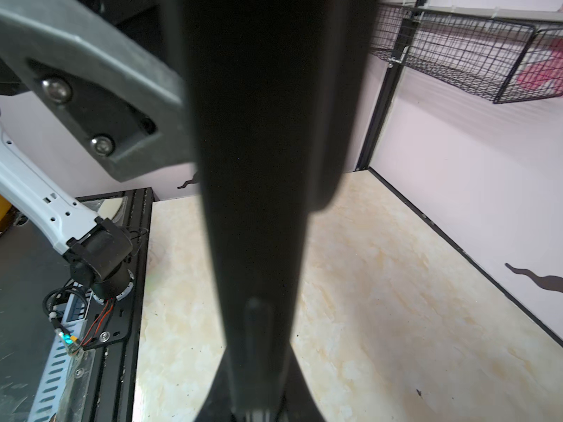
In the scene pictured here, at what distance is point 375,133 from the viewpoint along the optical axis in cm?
82.1

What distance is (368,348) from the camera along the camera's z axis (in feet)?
1.399

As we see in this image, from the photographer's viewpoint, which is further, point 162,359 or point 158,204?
point 158,204

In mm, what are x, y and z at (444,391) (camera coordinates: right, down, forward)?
(243, 254, 397)

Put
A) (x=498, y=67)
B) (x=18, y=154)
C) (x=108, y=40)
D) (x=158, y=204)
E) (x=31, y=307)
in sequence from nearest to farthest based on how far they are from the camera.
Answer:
1. (x=108, y=40)
2. (x=18, y=154)
3. (x=31, y=307)
4. (x=498, y=67)
5. (x=158, y=204)

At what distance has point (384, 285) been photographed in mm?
519

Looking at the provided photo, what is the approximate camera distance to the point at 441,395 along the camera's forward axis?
1.289ft

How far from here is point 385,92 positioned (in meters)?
0.747

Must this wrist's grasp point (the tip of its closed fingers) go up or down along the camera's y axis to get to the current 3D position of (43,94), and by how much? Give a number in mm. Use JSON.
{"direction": "up", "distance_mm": 81}

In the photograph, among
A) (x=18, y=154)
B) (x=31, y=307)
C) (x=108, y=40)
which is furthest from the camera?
(x=31, y=307)

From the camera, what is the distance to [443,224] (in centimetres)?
68.0

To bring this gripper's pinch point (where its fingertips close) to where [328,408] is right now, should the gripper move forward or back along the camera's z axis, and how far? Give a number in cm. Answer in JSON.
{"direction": "forward", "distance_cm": 26.4}

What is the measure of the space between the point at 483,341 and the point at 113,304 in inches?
25.94

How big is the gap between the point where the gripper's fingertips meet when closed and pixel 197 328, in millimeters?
372

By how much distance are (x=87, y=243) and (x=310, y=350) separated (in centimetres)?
38.7

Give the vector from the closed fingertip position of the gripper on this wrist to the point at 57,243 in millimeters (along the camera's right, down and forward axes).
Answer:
(-312, -3, 214)

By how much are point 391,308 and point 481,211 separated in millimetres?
324

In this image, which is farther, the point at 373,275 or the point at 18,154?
the point at 373,275

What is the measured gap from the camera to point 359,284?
513 millimetres

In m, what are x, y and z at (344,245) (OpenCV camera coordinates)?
(0.146, 0.076, 0.588)

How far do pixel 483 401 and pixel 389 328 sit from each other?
0.451 feet

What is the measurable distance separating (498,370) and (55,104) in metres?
0.616

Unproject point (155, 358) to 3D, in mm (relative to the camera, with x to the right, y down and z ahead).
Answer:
(-203, 221, 369)

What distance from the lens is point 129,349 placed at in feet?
1.214

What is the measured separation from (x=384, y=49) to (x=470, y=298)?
59.3cm

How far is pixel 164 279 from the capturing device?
466mm

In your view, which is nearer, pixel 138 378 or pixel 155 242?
pixel 138 378
